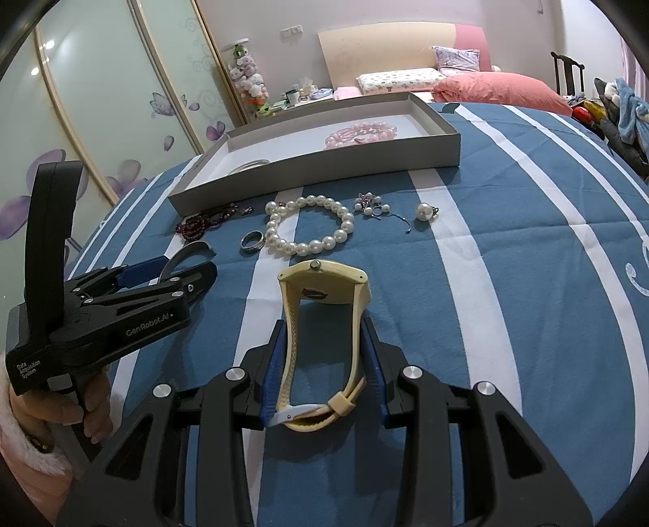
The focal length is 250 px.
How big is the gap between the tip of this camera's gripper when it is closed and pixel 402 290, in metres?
0.05

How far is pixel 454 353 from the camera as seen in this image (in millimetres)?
108

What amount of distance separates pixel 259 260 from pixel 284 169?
95mm

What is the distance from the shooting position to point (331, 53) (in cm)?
151.6

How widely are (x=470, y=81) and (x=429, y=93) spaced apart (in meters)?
0.60

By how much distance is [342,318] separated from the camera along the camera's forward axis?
140 millimetres

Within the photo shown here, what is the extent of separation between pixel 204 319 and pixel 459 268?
0.579ft

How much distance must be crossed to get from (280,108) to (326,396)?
2043 mm

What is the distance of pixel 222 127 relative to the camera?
5.529 feet

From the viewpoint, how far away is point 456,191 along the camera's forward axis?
18.5 cm

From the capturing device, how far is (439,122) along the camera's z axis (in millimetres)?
226

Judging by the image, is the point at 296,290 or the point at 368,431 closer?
the point at 368,431

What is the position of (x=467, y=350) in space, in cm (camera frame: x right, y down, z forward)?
(7.3, 4.5, 10.7)

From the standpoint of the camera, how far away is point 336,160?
215mm

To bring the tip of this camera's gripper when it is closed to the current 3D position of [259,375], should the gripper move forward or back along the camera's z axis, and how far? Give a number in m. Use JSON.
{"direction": "back", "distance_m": 0.054}

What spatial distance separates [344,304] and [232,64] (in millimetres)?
2282

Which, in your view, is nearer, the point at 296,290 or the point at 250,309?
the point at 296,290

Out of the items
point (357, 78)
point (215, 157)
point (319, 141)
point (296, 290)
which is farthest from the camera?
point (357, 78)

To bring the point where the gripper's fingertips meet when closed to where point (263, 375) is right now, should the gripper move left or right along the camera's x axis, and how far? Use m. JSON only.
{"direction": "left", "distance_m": 0.021}

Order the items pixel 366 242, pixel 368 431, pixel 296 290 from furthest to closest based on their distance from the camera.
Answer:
pixel 366 242
pixel 296 290
pixel 368 431

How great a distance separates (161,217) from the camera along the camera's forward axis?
30.8cm

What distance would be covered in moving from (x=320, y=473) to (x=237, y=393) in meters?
0.07

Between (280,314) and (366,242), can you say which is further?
(366,242)

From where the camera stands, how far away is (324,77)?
1.72 metres

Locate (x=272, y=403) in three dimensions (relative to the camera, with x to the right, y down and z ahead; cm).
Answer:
(-1.8, 4.8, 7.5)

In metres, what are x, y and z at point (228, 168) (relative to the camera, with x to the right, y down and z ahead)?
(-0.144, -0.143, 0.340)

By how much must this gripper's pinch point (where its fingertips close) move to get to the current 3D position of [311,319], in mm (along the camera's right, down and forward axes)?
(-9, -3, 16)
